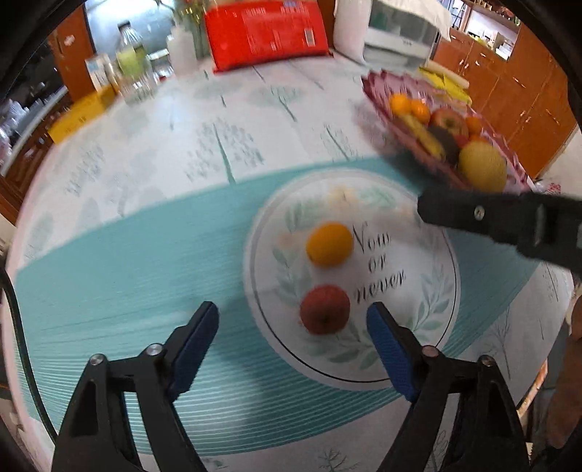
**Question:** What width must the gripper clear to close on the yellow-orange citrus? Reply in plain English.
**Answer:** The real-world width of the yellow-orange citrus is close to 3.7cm.

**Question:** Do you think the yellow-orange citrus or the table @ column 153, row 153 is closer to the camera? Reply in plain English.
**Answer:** Looking at the yellow-orange citrus and the table, the camera sits closer to the yellow-orange citrus.

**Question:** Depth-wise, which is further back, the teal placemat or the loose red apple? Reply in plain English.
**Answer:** Seen from the camera, of the teal placemat and the loose red apple the further one is the teal placemat.

